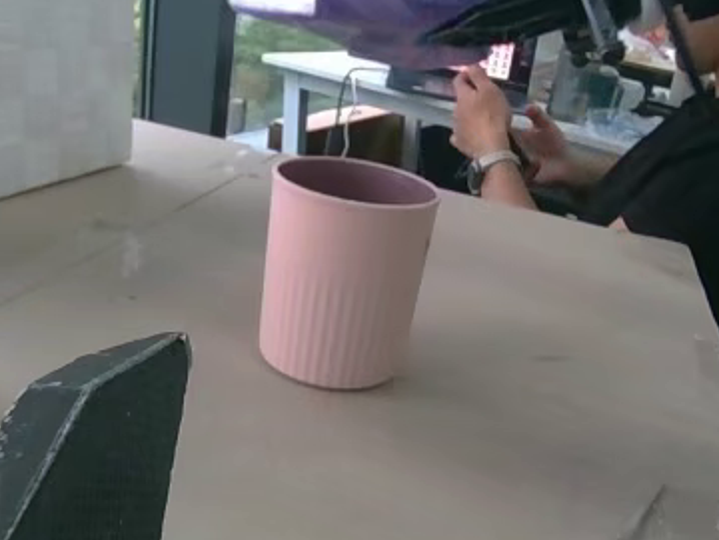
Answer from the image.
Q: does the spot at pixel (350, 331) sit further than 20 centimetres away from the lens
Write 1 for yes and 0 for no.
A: 1
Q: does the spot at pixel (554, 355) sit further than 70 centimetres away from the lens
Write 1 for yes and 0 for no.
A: 0
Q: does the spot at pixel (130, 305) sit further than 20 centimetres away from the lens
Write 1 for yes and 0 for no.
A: 1
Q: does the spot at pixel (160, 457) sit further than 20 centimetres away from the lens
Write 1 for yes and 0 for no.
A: 0
